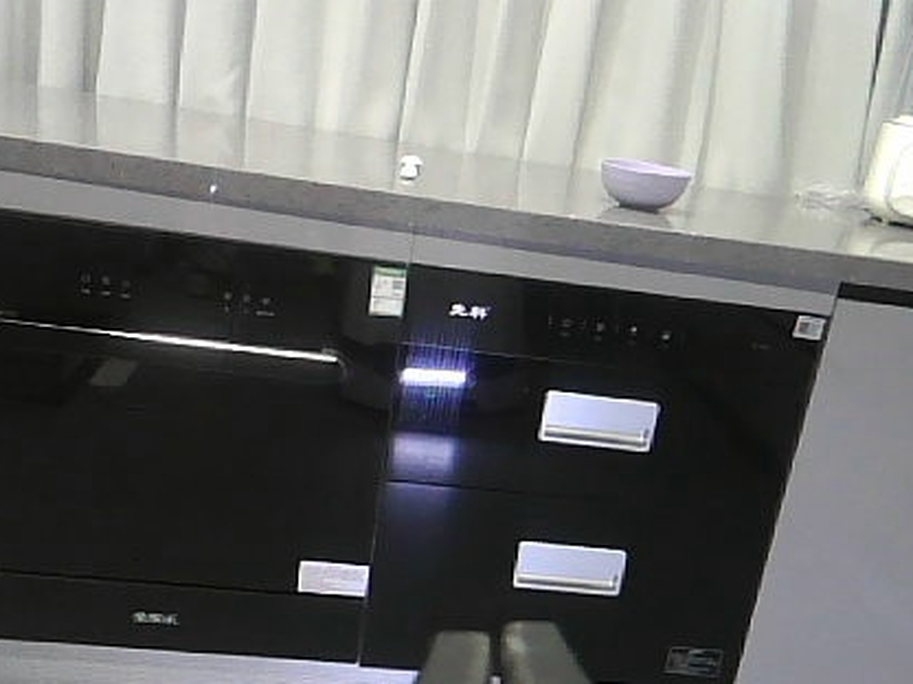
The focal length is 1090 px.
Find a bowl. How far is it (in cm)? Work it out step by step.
Position in the image: (641, 187)
Endpoints: (602, 181), (683, 189)
Size in pixels = √((683 − 602)² + (189 − 181)²) = 81 px
Physical size ≈ 11.4 cm
Depth = focal length × physical size / size in pixels = 1090 × 11.4 / 81 = 153.4 cm
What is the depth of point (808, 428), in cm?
156.2
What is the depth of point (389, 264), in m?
1.421
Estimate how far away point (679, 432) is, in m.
1.550
